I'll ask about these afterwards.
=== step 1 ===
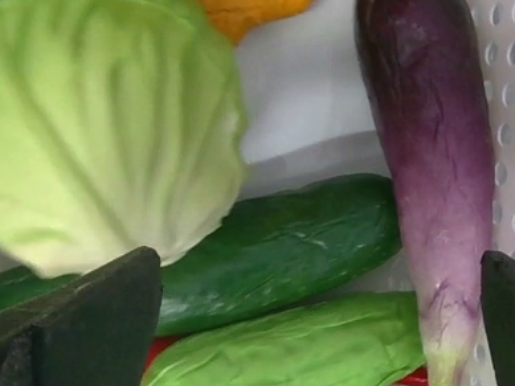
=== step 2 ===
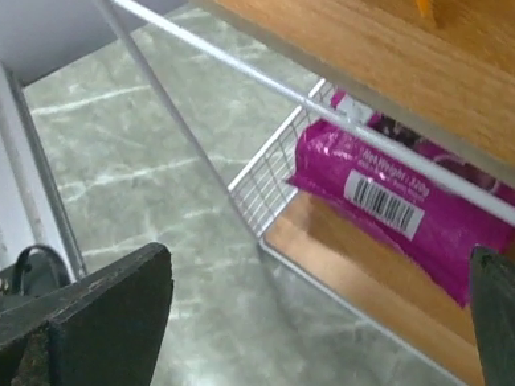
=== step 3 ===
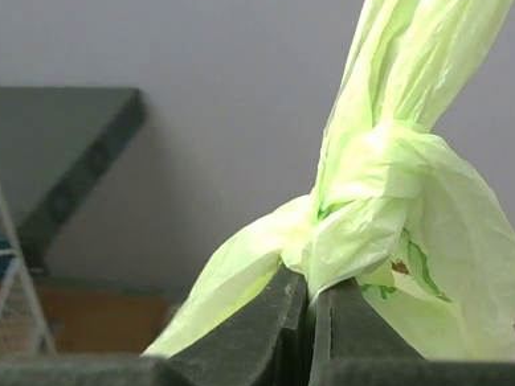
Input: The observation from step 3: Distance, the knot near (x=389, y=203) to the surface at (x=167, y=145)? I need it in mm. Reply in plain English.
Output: It's about 658 mm.
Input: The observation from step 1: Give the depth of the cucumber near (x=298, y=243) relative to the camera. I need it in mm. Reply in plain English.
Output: Estimated at 215 mm.
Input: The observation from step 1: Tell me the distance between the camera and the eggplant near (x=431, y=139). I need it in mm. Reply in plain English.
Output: I'd say 197 mm.
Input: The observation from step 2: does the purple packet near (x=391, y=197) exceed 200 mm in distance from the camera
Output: Yes
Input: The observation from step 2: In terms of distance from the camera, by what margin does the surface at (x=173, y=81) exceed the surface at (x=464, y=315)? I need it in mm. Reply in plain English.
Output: Approximately 138 mm.
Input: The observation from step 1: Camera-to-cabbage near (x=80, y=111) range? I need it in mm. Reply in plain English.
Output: I'd say 154 mm.
